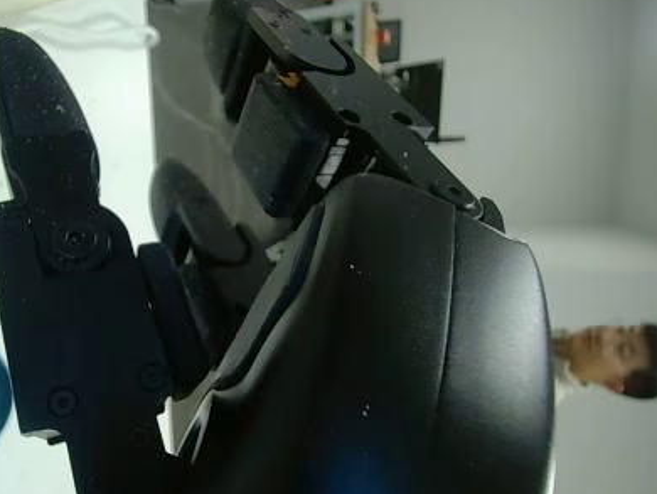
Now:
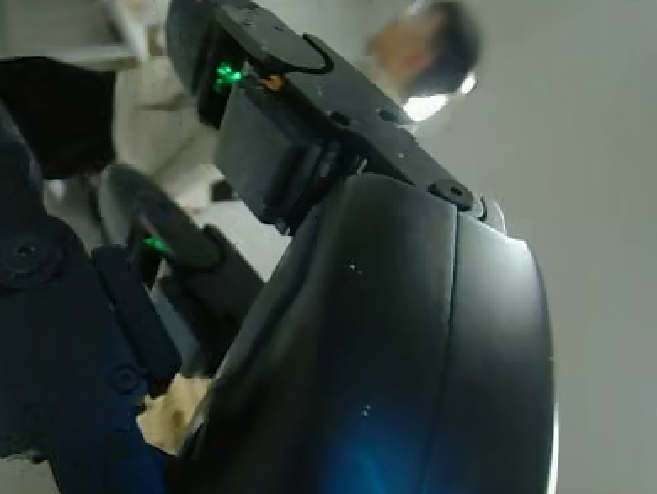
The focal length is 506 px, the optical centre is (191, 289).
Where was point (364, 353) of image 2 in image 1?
on the gripper
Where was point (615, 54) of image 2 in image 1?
out of view
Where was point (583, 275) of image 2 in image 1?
out of view
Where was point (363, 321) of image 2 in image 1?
on the gripper
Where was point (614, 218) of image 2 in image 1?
out of view
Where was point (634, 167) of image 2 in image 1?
out of view
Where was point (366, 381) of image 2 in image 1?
on the gripper
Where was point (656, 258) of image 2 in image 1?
out of view
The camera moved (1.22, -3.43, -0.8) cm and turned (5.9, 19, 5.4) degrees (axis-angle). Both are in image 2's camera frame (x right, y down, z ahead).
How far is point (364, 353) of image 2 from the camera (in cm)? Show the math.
In image 1: it moves with the camera, so can't triangulate
Estimated depth ≈ 5.9 cm
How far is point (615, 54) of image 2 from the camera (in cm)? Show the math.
In image 1: out of view, so can't triangulate
Estimated depth ≈ 212.4 cm
